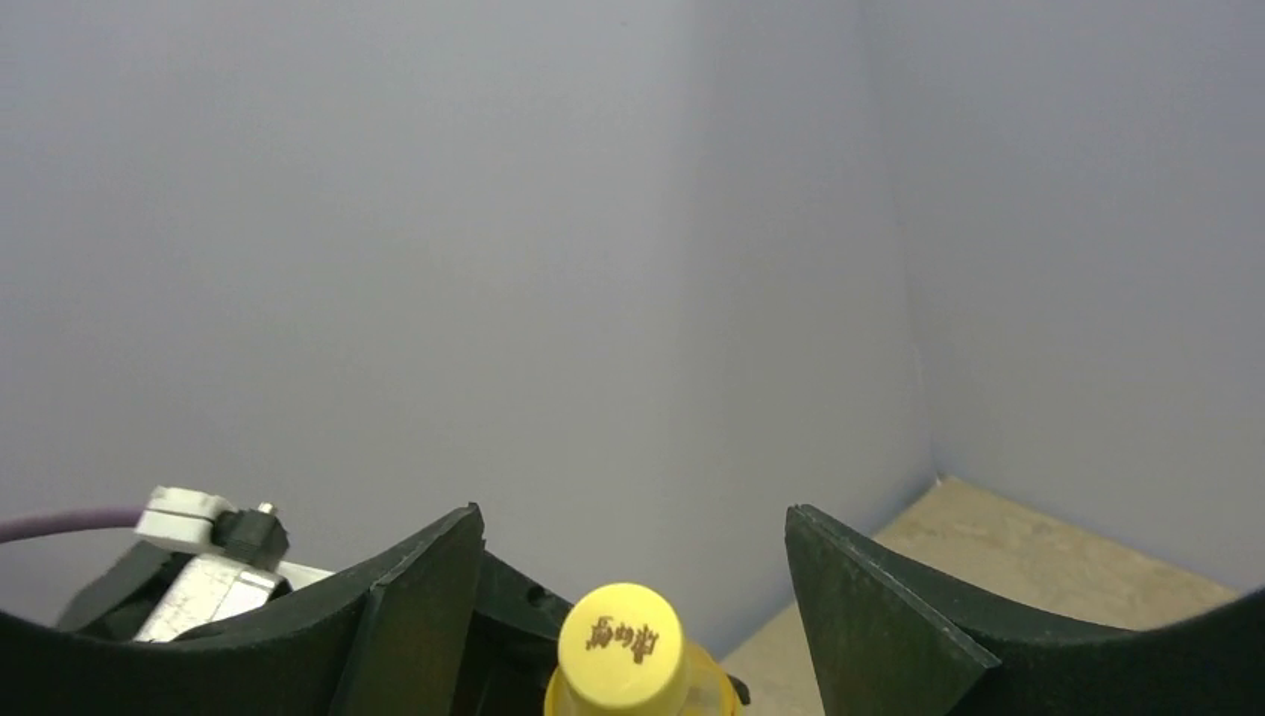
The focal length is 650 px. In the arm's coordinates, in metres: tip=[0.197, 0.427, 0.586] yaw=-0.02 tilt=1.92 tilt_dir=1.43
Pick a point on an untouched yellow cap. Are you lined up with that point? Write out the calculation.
Untouched yellow cap: pixel (621, 640)
Where the gripper would land if lowered vertically: (666, 606)
Offset right in the picture ≈ -0.012 m
Offset up in the picture ≈ -0.005 m
Picture right, in the arm's axes = (cos(yaw), sin(yaw)) = (cos(-0.02), sin(-0.02)) = (1.000, -0.020)
Picture up, in the arm's axes = (-sin(yaw), cos(yaw)) = (0.020, 1.000)
Move = offset right · picture right + offset up · picture up = -0.012 · (1.000, -0.020) + (-0.005) · (0.020, 1.000) = (-0.012, -0.005) m
Goal = tip + move = (0.197, 0.427) + (-0.012, -0.005) = (0.185, 0.422) m
Distance to move = √((-0.012)² + (-0.005)²) = 0.013 m
Lined up (within 0.02 m)? 0.013 < 0.02, so yes
